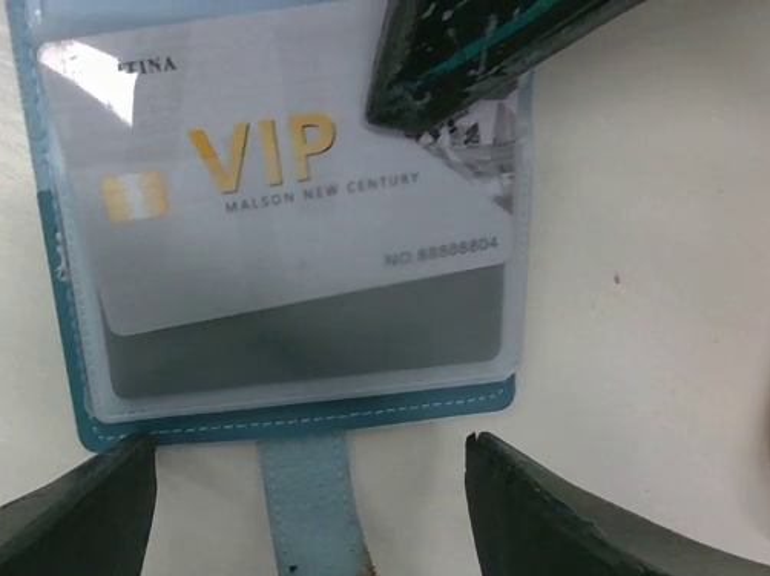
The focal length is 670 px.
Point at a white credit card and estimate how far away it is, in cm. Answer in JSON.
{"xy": [249, 206], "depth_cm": 13.1}
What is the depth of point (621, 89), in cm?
14.8
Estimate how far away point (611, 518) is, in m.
0.09
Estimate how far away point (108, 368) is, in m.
0.14
